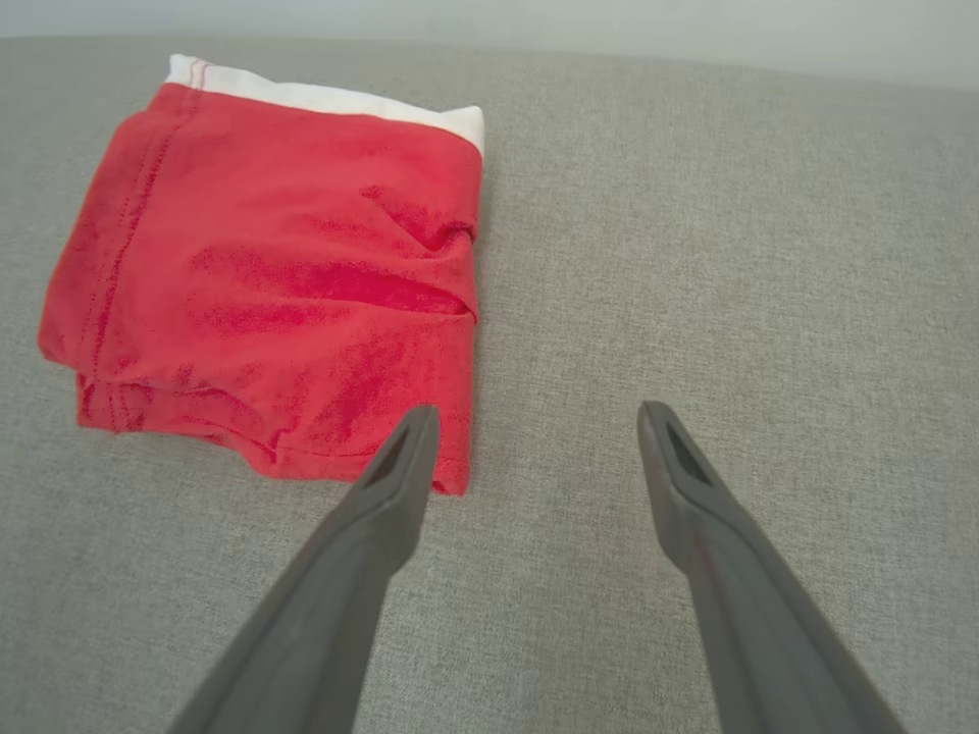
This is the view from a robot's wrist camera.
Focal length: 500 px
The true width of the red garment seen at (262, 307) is 16.0 centimeters.
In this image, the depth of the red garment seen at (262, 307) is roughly 17.8 centimeters.
